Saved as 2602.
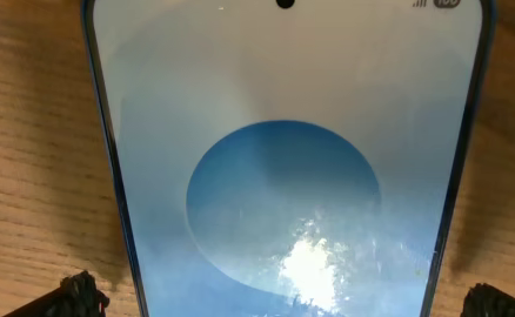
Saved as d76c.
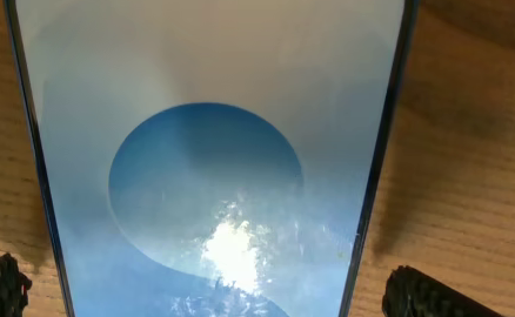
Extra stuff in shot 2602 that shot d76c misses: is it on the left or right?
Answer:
left
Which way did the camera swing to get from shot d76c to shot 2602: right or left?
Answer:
left
